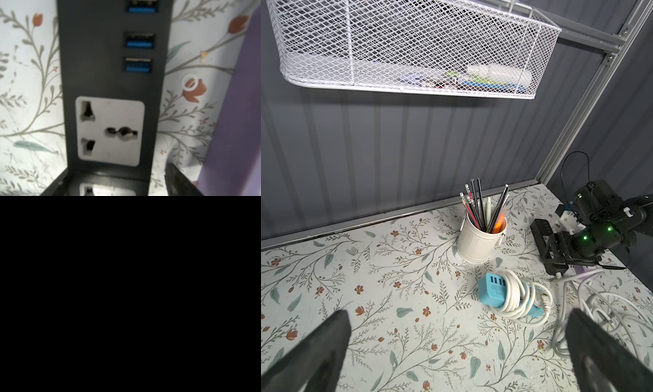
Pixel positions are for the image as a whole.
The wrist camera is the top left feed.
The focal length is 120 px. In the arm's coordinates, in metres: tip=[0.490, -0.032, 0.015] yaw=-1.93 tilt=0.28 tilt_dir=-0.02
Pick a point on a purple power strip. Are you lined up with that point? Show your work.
Purple power strip: at (251, 109)
Spot straight below the gripper: (124, 167)
Offset right in the image ≈ 0.070 m
Offset up in the image ≈ 0.053 m
Image right, in the arm's axes = (cos(yaw), sin(yaw)) = (cos(-1.93), sin(-1.93)) = (-0.352, -0.936)
Image up, in the arm's axes = (-sin(yaw), cos(yaw)) = (0.936, -0.352)
Move = offset right * image right + offset up * image up = 0.070 * (-0.352, -0.936) + 0.053 * (0.936, -0.352) = (0.025, -0.084) m
New position = tip + move = (0.490, -0.032) + (0.025, -0.084) = (0.515, -0.116) m
Distance to move = sqrt(0.025^2 + (-0.084)^2) = 0.088 m
Lined up (within 0.02 m)? 0.088 >= 0.02, so no
